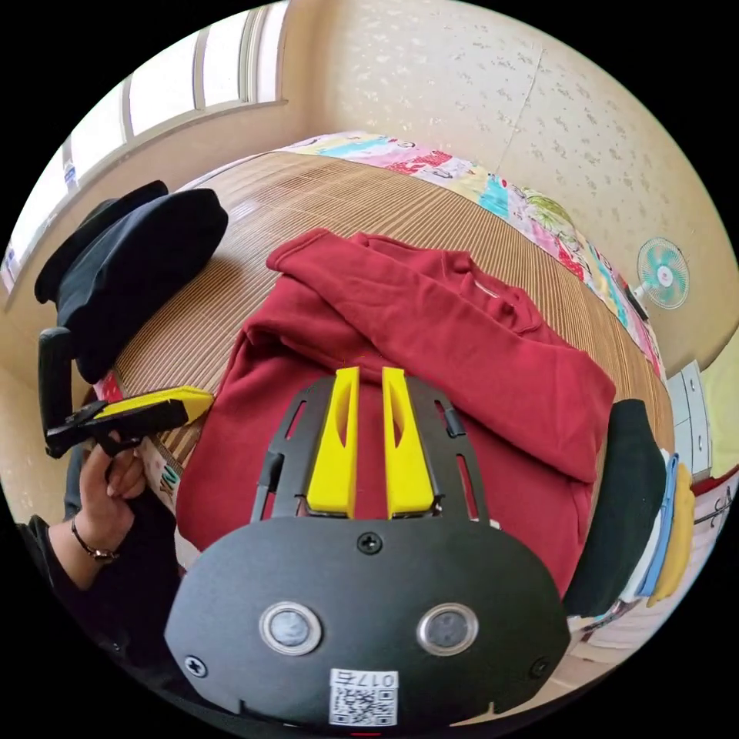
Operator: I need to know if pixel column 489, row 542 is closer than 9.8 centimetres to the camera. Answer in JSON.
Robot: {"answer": true}
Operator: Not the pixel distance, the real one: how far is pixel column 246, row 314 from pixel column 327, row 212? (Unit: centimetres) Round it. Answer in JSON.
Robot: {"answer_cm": 29}
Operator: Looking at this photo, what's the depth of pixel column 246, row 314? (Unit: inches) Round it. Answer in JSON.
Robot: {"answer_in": 10}
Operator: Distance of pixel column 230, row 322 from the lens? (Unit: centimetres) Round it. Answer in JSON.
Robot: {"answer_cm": 24}
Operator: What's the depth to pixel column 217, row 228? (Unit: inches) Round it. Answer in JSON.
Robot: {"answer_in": 9}
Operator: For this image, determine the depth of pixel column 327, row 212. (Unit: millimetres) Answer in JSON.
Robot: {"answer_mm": 365}
